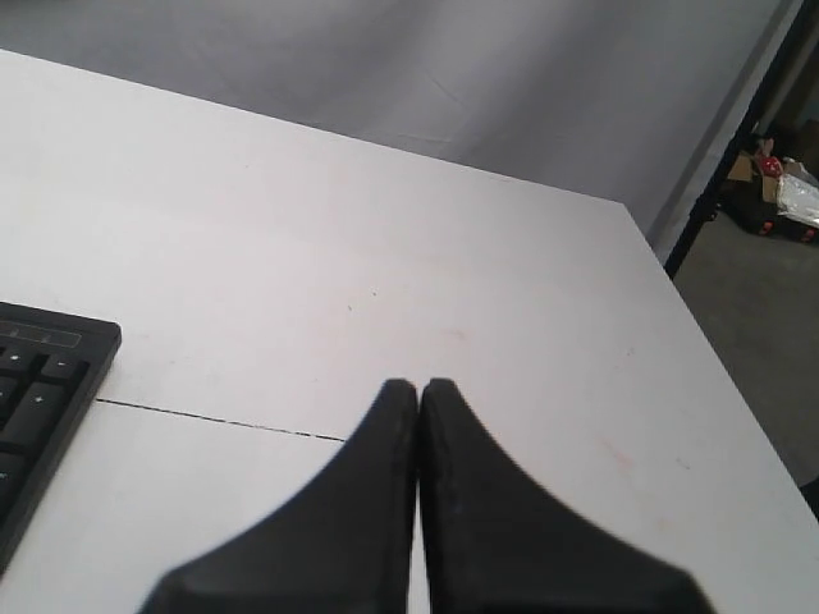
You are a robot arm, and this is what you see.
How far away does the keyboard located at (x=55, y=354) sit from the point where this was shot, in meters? Approx. 0.299 m
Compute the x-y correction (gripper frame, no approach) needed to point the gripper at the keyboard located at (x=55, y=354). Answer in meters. Left: 0.165 m, then down: 0.063 m
